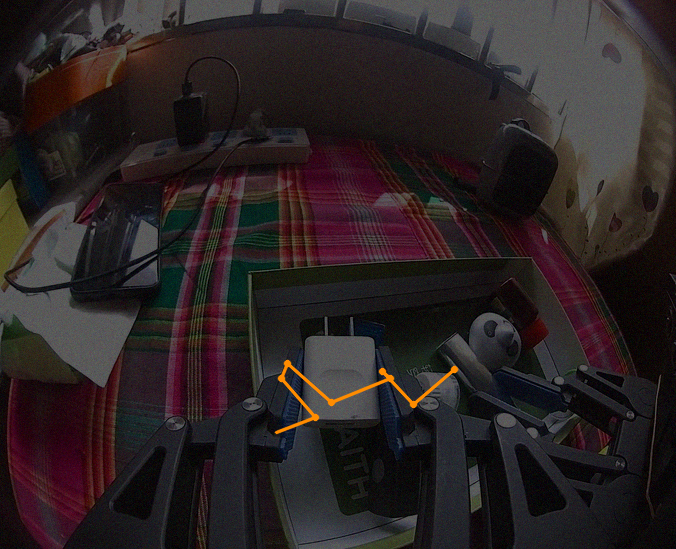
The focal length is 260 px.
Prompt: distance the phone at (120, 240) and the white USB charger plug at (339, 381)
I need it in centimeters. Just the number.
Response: 19.3

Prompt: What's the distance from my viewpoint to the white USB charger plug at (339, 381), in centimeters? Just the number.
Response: 10.1

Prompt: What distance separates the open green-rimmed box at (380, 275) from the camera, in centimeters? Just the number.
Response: 16.0

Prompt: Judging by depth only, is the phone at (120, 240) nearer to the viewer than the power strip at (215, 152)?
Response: Yes.

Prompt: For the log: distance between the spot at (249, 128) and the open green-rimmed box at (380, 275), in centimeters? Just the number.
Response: 27.0

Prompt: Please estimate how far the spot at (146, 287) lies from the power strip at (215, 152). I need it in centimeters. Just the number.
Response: 19.4

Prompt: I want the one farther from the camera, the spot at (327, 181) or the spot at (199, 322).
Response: spot at (327, 181)

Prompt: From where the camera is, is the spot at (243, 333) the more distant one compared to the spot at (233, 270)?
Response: No.

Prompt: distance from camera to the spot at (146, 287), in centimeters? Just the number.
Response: 14.2

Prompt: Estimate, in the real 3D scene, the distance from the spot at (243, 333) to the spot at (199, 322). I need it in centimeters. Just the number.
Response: 3.1

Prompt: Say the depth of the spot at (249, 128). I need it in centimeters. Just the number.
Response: 27.8

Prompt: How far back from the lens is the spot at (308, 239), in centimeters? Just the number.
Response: 20.7

